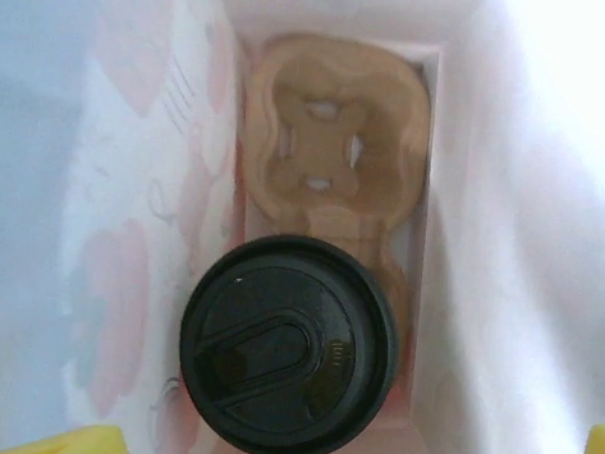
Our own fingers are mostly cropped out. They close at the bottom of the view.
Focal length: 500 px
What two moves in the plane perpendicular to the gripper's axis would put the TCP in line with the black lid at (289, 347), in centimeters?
2.3 to the left / 3.8 down

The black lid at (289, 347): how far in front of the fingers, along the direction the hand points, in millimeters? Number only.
85

